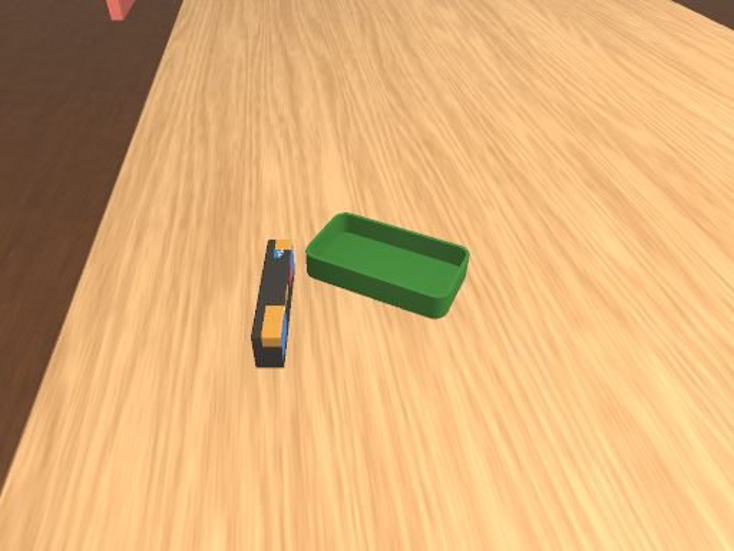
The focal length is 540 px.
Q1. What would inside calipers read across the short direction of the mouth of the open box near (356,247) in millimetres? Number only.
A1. 44

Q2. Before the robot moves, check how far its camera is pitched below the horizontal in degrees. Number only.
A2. 41

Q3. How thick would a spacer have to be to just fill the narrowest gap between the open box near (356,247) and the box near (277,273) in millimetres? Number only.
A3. 7

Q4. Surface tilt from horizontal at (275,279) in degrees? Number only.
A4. 0

